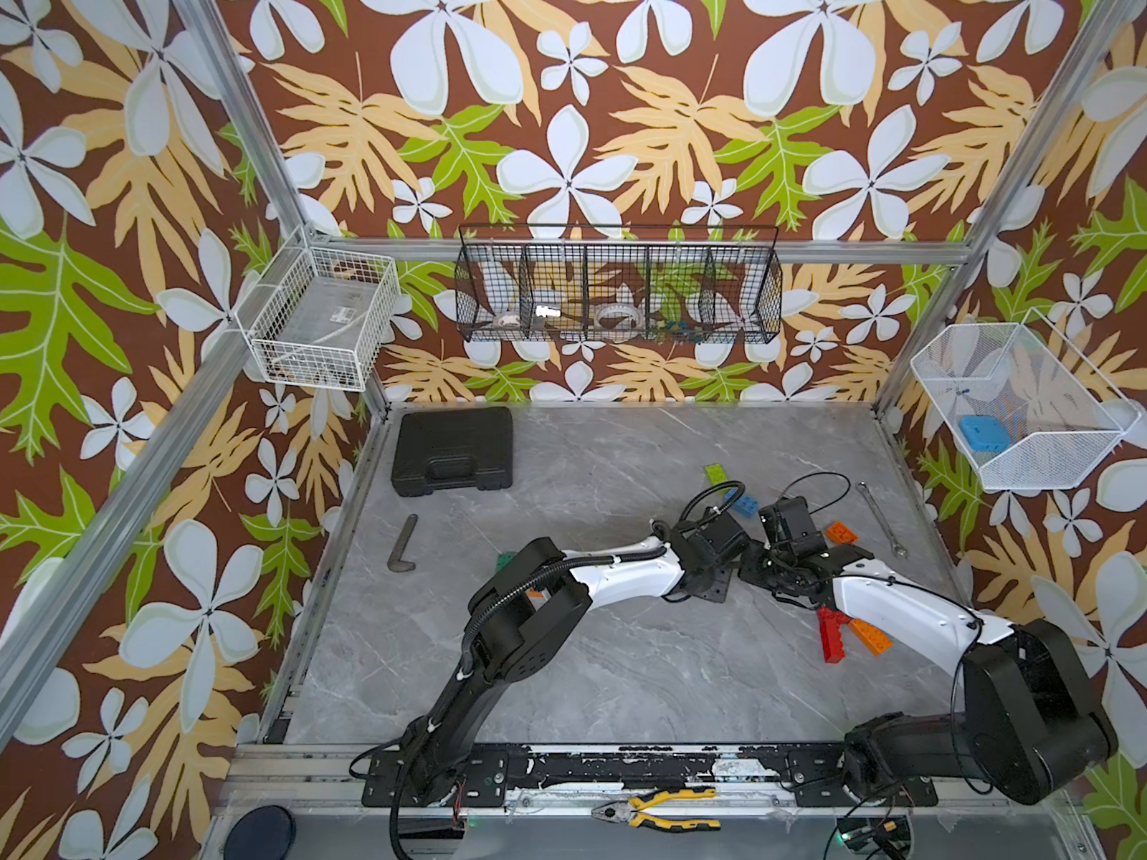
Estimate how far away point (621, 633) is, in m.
0.897
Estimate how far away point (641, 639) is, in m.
0.893
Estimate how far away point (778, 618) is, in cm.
91.5
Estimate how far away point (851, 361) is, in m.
1.177
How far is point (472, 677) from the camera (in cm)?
56.6
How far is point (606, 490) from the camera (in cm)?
108.7
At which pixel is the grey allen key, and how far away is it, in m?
(395, 562), 0.969 m
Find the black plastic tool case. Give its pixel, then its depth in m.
(429, 455), 1.059 m
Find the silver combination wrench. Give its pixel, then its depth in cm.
(862, 484), 108.6 cm
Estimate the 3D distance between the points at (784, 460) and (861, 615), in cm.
56.9
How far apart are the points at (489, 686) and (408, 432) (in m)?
0.690
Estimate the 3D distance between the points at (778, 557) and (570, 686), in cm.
38.8
